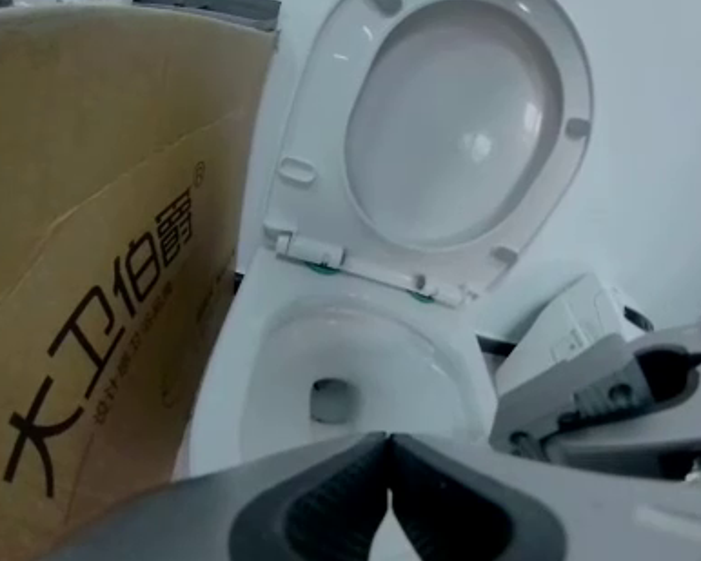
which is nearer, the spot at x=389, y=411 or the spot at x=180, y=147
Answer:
the spot at x=180, y=147
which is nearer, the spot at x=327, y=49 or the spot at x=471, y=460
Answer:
the spot at x=471, y=460
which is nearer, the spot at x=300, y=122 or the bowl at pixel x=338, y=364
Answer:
the spot at x=300, y=122
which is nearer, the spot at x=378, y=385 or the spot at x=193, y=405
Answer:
the spot at x=378, y=385
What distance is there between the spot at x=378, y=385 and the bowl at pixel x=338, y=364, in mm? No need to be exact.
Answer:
around 82 mm
